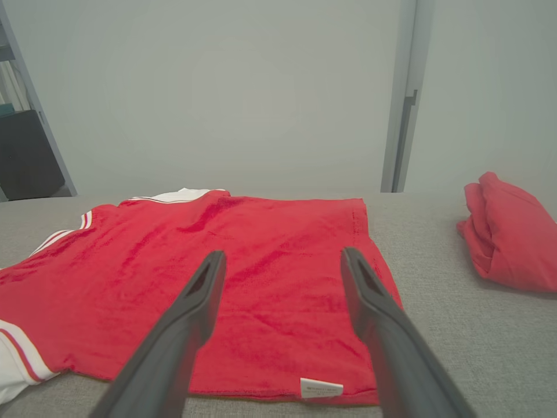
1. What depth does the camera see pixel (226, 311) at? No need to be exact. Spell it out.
Twenty-five centimetres.
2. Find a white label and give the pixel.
(321, 387)
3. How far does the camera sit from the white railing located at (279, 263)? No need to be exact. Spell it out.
Not found.
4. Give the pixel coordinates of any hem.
(256, 398)
